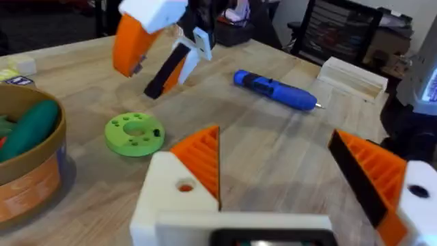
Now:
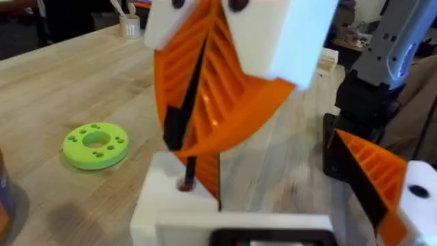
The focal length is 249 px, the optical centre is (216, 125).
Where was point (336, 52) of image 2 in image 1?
[385, 79]
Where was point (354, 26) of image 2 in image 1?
[407, 57]
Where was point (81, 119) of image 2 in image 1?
[129, 106]
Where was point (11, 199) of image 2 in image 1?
[64, 165]
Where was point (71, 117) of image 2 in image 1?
[120, 102]
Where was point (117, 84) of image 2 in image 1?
hidden
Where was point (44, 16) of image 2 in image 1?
[104, 9]
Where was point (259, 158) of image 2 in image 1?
[291, 172]
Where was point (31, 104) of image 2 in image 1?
[88, 86]
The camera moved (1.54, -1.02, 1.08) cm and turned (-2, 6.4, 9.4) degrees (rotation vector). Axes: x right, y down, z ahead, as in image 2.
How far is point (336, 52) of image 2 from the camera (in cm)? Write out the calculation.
Same point in image 1: (385, 79)
Lens distortion: small
Corrected for the turn = (385, 79) rotated by (2, -6.4, -9.4) degrees = (339, 50)
Disparity in x = 339 - 336 = 3 px, too small to triangulate
Depth by eye ≈ 83.0 cm
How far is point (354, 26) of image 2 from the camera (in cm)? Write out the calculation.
Same point in image 1: (407, 57)
Lens distortion: small
Corrected for the turn = (407, 57) rotated by (2, -6.4, -9.4) degrees = (355, 26)
Disparity in x = 355 - 354 = 1 px, too small to triangulate
Depth by eye ≈ 192.1 cm
